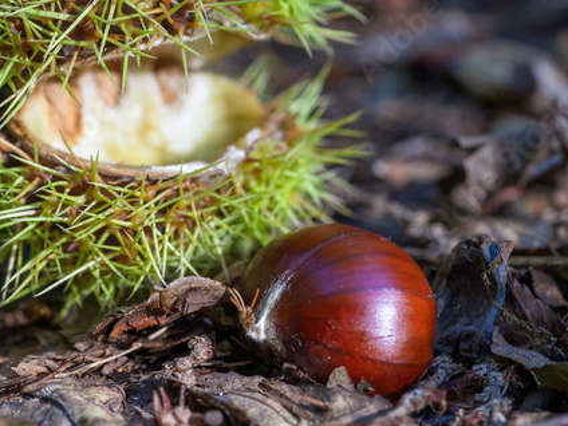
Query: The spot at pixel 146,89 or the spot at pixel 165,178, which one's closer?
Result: The spot at pixel 165,178.
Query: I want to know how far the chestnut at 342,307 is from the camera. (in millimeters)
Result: 116 mm.
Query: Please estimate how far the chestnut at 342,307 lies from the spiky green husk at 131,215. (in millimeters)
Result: 38 mm.
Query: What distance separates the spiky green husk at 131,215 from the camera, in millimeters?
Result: 132 mm.
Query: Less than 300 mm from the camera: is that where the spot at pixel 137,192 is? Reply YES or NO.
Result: YES.
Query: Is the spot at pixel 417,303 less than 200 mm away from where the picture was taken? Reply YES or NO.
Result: YES.
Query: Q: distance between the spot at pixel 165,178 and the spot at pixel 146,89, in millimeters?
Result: 40 mm.
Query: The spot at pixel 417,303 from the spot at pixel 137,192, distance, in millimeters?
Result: 46 mm.
